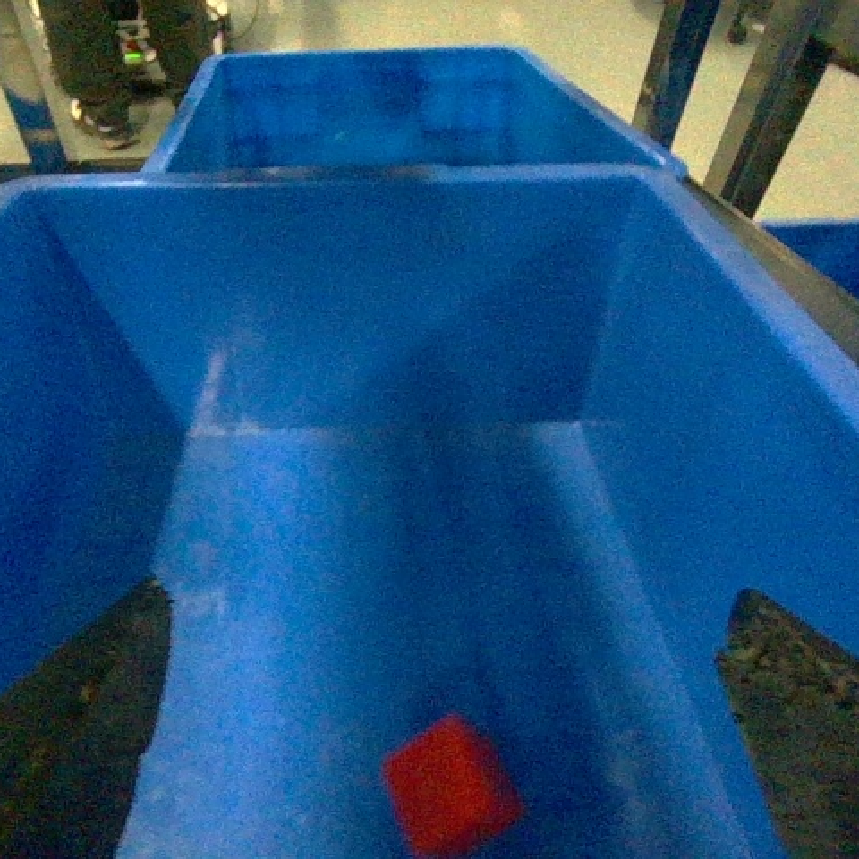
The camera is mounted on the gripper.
the red block relative to gripper: right 1 centimeter, then down 17 centimeters, then forward 9 centimeters
